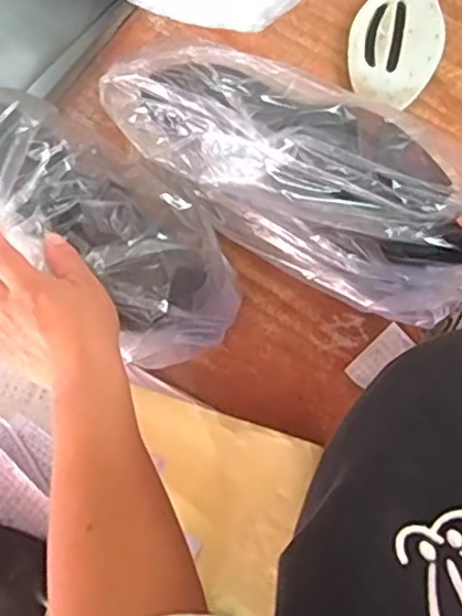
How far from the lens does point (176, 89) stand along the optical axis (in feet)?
1.602

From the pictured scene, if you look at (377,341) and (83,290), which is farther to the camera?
(377,341)

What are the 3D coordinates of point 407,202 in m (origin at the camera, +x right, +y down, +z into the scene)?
(0.131, -0.079, 0.471)

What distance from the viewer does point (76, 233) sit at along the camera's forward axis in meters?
0.503

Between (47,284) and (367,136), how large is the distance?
25.9cm

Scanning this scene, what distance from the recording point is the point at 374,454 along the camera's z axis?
0.274 metres

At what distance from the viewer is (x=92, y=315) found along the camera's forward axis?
46.3cm

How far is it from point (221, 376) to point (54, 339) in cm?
24.7

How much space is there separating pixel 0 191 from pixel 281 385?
320 millimetres

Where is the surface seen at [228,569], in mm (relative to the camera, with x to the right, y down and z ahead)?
(3, 223, 638)

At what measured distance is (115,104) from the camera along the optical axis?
0.522 m

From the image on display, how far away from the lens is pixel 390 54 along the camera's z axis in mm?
680

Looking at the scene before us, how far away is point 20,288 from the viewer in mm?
462

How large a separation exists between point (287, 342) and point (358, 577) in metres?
0.443

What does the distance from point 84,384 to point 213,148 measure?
18.5 centimetres

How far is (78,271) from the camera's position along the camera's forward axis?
0.476m

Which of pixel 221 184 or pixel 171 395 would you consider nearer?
pixel 221 184

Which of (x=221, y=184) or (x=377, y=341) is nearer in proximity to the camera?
(x=221, y=184)

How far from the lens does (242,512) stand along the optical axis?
64.5 centimetres

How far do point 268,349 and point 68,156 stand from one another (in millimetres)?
277

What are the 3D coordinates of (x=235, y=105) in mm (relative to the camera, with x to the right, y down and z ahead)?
(4, -161, 503)
